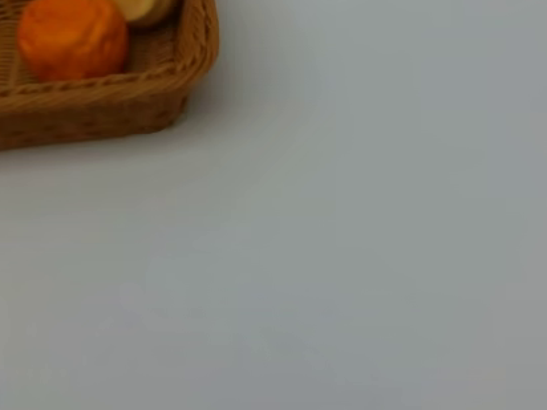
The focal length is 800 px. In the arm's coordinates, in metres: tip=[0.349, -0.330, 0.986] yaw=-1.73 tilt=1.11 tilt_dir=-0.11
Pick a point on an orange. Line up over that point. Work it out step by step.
Orange: pixel (72, 29)
Where the gripper would land: below the image
Gap right in the image ≈ -0.139 m
Gap up in the image ≈ 0.368 m
Image right, in the arm's axes = (cos(yaw), sin(yaw)) = (cos(-1.73), sin(-1.73)) = (-0.159, -0.987)
Image up, in the arm's axes = (-sin(yaw), cos(yaw)) = (0.987, -0.159)
Move = gap right · image right + gap up · image up = -0.139 · (-0.159, -0.987) + 0.368 · (0.987, -0.159) = (0.385, 0.079) m
Target = tip + move = (0.349, -0.330) + (0.385, 0.079) = (0.734, -0.251) m
Distance to move = √(0.385² + 0.079²) = 0.393 m
Lined up already (within 0.02 m)? 0.393 ≥ 0.02, so no
